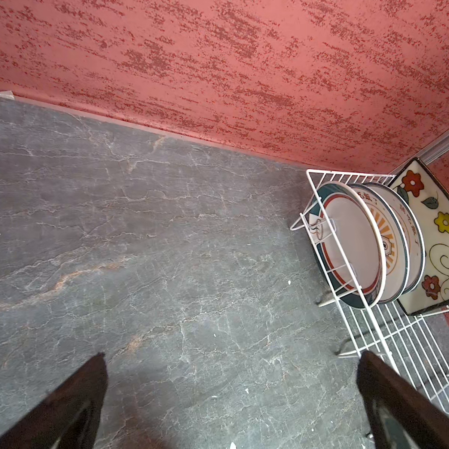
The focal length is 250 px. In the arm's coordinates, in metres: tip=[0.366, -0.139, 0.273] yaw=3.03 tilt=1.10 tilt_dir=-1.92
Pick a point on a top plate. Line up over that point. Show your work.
Top plate: pixel (348, 212)
Going straight down, the gripper lands at: (135, 391)
Offset right in the image: about 0.269 m
Offset up in the image: about 0.226 m
Image right, in the arm's axes = (cos(yaw), sin(yaw)) = (cos(3.03), sin(3.03)) = (-0.994, 0.111)
Image up, in the arm's axes = (-sin(yaw), cos(yaw)) = (-0.111, -0.994)
Move = offset right * image right + offset up * image up = 0.269 * (-0.994, 0.111) + 0.226 * (-0.111, -0.994) = (-0.292, -0.195) m
New position = tip + move = (0.366, -0.139) + (-0.292, -0.195) = (0.074, -0.334) m
Length of the move = sqrt((-0.292)^2 + (-0.195)^2) = 0.351 m
Lined up before the move (within 0.02 m)? 0.351 >= 0.02, so no
